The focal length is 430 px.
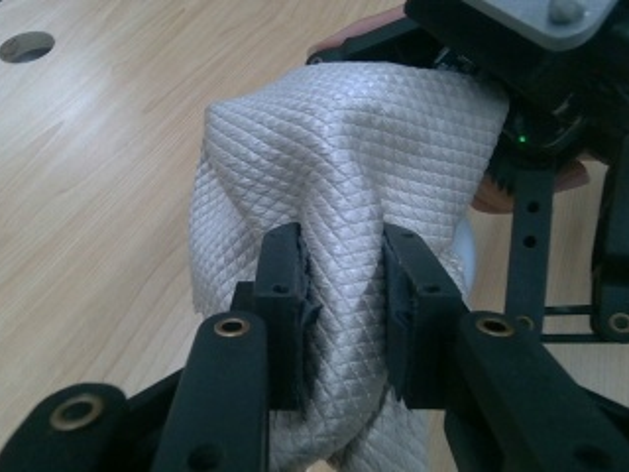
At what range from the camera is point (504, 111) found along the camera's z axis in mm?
108

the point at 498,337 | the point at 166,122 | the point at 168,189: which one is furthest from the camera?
the point at 166,122

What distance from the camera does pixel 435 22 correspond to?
10.4 cm

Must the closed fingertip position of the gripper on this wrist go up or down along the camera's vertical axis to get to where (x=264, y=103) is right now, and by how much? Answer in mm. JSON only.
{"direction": "up", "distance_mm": 40}

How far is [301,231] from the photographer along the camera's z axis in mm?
99

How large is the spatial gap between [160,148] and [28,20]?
23.7cm

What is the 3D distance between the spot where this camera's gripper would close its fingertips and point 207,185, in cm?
4.6

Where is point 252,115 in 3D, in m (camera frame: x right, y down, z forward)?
(-0.016, -0.030, 0.106)

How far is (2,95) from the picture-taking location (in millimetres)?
336

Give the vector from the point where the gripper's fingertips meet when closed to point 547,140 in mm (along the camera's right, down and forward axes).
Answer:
(58, -32, 5)

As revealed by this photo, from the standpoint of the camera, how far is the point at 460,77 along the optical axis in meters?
0.103

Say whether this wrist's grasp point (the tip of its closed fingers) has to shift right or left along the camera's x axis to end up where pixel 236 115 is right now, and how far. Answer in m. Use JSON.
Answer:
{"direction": "left", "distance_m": 0.025}

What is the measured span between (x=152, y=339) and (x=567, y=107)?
0.214 meters

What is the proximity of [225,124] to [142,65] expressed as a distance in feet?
0.986

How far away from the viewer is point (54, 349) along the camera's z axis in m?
0.225

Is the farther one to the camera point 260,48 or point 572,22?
point 260,48

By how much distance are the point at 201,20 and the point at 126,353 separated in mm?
320

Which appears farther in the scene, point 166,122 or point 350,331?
point 166,122

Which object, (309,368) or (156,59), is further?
(156,59)

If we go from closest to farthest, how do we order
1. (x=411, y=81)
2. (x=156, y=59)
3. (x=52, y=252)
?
(x=411, y=81) → (x=52, y=252) → (x=156, y=59)

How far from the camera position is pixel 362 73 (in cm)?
10.0

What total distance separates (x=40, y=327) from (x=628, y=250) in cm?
26.7

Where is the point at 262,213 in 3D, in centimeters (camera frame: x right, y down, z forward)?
(-1.3, -0.6, 10.6)

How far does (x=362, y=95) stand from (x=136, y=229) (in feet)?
0.704

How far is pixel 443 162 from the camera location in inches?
4.06

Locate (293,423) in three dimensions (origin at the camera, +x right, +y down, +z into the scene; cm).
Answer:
(-0.4, 3.7, 8.4)

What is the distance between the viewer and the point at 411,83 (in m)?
0.100
